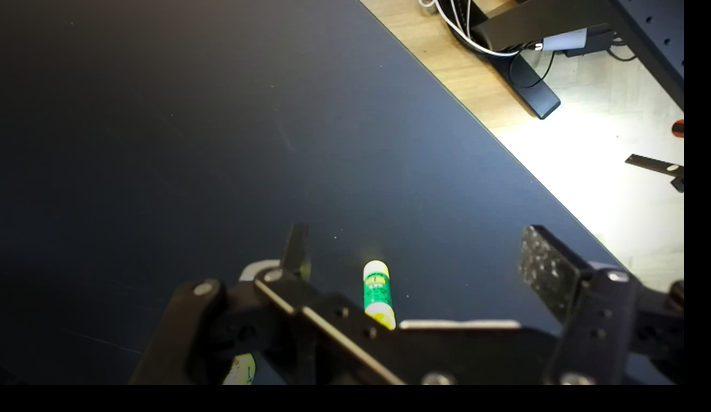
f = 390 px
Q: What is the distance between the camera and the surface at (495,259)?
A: 48.0 cm
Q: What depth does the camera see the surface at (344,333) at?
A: 8.4 cm
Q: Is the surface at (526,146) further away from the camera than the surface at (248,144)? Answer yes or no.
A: yes
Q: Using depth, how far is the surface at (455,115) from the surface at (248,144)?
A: 23.7 cm
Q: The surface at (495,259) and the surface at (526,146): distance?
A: 79.9 cm
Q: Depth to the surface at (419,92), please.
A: 42.8 cm
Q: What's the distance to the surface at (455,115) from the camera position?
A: 43.3 cm
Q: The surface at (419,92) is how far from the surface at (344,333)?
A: 38.1 cm
